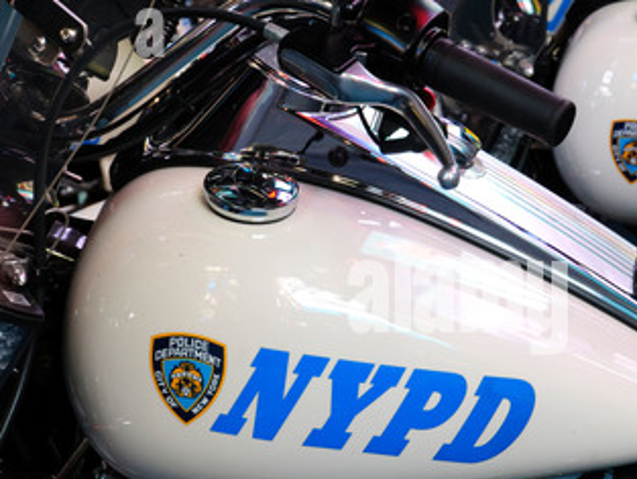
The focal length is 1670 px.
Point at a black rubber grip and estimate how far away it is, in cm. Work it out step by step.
Pixel: (495, 90)
Edge pixels: (420, 54), (570, 127)
Size in the image = √((570 - 420)² + (127 - 54)²) = 167 px
Real size ≈ 12.9 cm
Depth = focal length · real size / size in the image = 1670 · 12.9 / 167 = 129.0 cm
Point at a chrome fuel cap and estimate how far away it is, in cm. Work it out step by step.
Pixel: (251, 194)
Edge pixels: (204, 186), (296, 200)
Size in the image = √((296 - 204)² + (200 - 186)²) = 93 px
Real size ≈ 7.6 cm
Depth = focal length · real size / size in the image = 1670 · 7.6 / 93 = 136.5 cm
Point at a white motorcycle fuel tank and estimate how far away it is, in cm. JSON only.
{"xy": [349, 357], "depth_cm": 136.8}
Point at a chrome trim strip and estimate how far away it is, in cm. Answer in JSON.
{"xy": [530, 225], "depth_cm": 149.1}
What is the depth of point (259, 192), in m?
1.37
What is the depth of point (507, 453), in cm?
142.5
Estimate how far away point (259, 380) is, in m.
1.36
